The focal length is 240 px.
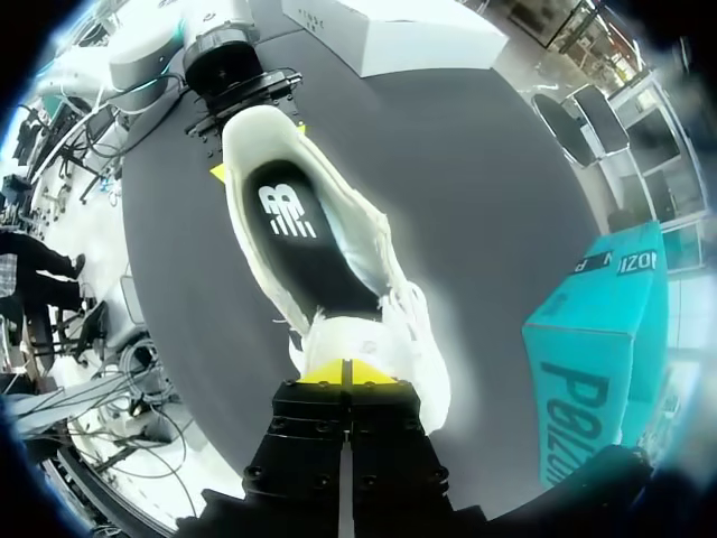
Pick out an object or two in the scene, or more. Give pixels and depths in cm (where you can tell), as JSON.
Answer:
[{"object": "dark insole", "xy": [304, 248], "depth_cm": 18.6}, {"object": "tongue", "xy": [337, 330]}]

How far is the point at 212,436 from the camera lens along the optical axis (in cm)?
19.4

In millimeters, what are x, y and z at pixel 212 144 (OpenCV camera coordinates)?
(-142, -131, 185)

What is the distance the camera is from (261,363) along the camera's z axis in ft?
0.680

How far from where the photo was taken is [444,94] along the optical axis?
25.2cm

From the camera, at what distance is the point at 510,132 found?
254 mm

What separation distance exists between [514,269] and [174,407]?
109.1 cm

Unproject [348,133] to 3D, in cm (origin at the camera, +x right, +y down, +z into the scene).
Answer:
(-0.3, -15.5, 23.5)

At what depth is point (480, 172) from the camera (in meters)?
0.241

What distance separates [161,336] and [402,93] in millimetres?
430

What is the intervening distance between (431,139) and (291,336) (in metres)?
0.269

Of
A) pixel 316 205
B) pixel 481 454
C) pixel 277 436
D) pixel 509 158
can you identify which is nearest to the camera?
pixel 277 436

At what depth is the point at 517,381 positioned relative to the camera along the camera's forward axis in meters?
0.219

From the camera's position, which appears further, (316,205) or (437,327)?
(437,327)

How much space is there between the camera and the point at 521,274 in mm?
232

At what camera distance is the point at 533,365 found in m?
0.212

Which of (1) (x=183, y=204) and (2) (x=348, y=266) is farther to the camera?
(1) (x=183, y=204)

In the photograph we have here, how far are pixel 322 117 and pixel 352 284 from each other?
0.663 ft
